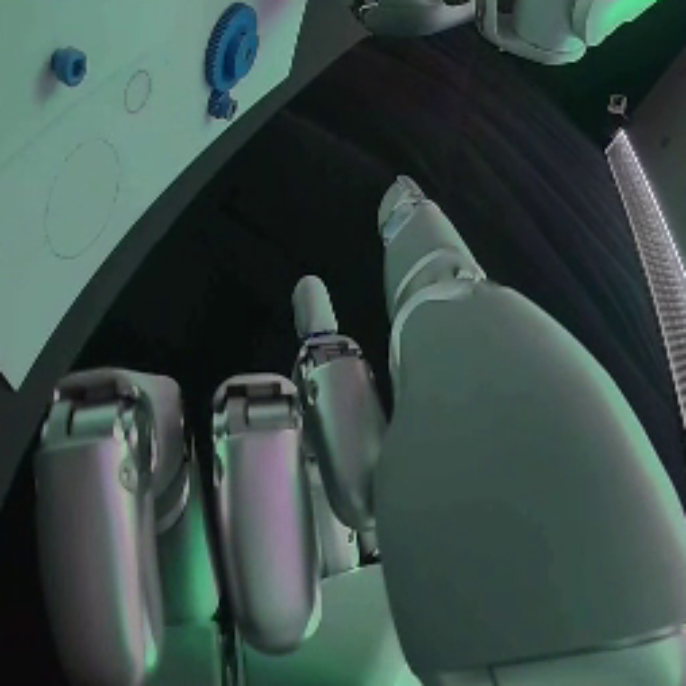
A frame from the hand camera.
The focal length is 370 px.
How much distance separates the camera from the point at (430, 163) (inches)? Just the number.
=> 40.0
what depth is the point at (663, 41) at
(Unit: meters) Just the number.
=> 1.784
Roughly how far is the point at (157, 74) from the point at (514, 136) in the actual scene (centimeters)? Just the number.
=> 173.4
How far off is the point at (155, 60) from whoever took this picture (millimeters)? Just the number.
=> 192
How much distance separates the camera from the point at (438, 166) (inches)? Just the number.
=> 40.8
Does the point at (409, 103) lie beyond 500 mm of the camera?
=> yes
